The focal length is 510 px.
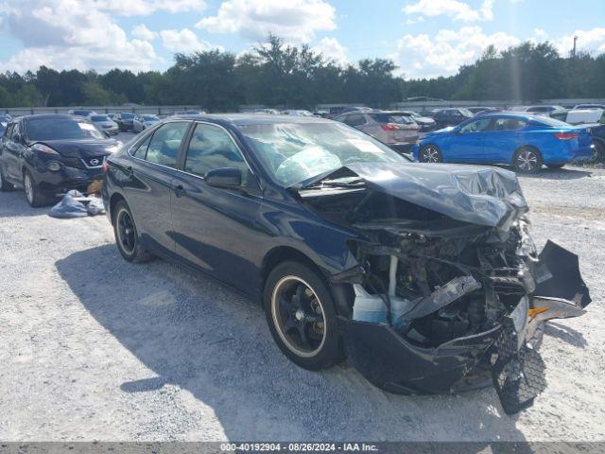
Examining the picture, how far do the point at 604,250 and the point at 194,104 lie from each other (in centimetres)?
6412

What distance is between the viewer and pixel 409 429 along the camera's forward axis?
9.53ft

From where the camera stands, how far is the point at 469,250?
328 cm

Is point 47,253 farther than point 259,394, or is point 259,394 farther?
point 47,253

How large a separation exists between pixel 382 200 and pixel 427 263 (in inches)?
19.7

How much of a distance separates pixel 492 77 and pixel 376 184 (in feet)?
212

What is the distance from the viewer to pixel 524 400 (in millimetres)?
2719

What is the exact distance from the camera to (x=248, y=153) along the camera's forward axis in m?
4.03

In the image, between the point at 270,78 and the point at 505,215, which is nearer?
the point at 505,215

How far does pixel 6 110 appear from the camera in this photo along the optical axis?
5334 centimetres

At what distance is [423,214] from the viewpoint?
10.5 feet

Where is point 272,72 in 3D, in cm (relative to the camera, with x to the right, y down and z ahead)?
(-378, -1963, 6431)

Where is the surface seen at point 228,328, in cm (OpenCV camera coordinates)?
(-62, 84, 421)

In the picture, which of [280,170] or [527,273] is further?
[280,170]

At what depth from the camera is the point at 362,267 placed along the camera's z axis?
3023mm

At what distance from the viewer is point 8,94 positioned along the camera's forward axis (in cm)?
7288

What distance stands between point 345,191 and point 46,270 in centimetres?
391

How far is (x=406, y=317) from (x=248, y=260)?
139 cm

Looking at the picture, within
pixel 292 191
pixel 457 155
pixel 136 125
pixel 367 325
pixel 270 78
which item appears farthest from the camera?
pixel 270 78

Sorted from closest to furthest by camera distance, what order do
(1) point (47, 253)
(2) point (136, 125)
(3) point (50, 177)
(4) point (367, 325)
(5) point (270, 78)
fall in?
1. (4) point (367, 325)
2. (1) point (47, 253)
3. (3) point (50, 177)
4. (2) point (136, 125)
5. (5) point (270, 78)

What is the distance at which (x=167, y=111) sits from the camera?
56656mm

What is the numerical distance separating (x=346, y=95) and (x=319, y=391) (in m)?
64.6

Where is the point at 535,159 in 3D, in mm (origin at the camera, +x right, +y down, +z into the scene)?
(5932, -1721, 12891)
